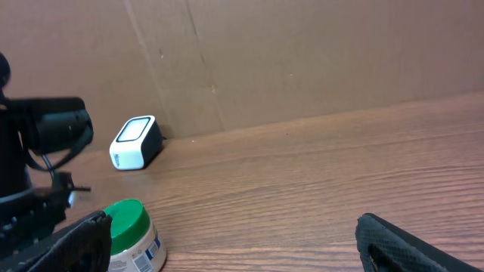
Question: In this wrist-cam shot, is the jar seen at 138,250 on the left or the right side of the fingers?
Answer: left

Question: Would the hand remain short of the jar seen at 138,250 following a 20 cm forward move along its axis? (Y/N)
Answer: N

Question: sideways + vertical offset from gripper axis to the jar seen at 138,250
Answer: 11.5 cm left, 16.3 cm down

